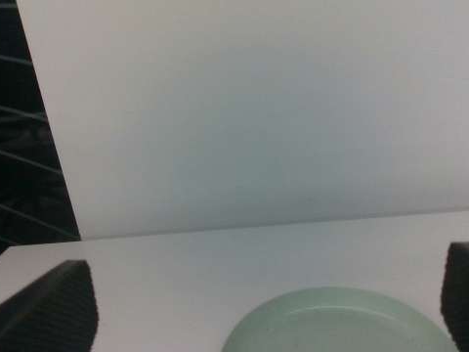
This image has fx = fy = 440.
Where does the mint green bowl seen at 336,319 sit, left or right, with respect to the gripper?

right

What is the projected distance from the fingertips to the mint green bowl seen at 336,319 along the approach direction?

22.8 cm

